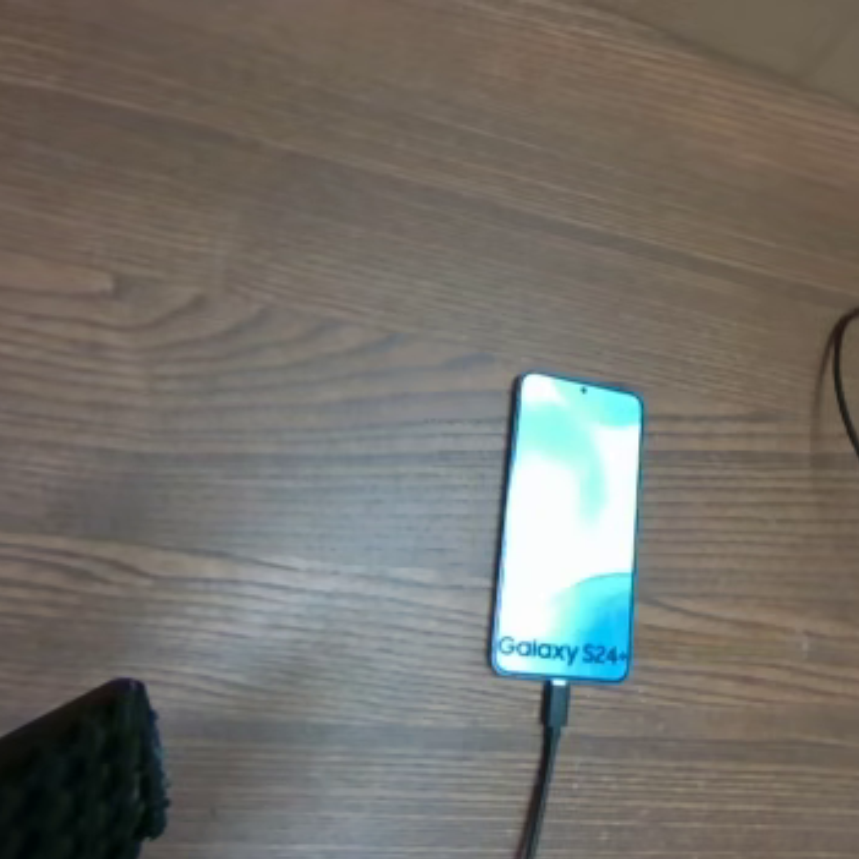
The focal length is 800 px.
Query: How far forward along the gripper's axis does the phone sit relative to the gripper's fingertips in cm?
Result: 29.4
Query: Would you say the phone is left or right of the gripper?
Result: right
